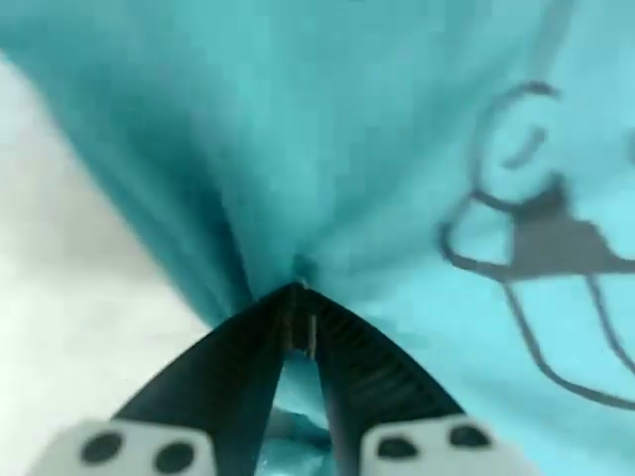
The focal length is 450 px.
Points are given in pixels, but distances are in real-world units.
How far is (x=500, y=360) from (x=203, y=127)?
0.334 feet

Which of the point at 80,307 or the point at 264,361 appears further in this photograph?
the point at 80,307

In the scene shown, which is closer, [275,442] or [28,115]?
[28,115]

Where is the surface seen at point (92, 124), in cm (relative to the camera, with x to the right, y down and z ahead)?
(-5.5, -2.7, 10.5)

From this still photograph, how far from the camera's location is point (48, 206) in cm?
11.3

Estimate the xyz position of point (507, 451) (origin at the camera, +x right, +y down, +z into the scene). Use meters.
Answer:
(0.029, 0.035, 0.073)

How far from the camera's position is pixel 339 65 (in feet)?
0.333

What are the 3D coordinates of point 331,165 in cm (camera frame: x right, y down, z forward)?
(0.1, -1.8, 11.0)

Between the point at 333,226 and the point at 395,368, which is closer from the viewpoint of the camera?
the point at 395,368

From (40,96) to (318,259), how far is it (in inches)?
2.97

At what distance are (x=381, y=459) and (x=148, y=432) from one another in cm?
3.8

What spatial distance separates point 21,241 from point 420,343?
0.360 ft

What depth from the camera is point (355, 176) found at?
0.364 feet

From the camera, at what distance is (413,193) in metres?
0.112

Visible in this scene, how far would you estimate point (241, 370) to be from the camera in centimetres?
9.5

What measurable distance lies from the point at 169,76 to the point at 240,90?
0.63 inches

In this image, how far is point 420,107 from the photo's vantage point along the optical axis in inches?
4.14

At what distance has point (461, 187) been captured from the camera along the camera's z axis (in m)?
0.111

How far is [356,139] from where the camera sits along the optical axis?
0.108m

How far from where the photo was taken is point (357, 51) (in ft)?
0.329

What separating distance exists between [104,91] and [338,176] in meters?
0.057
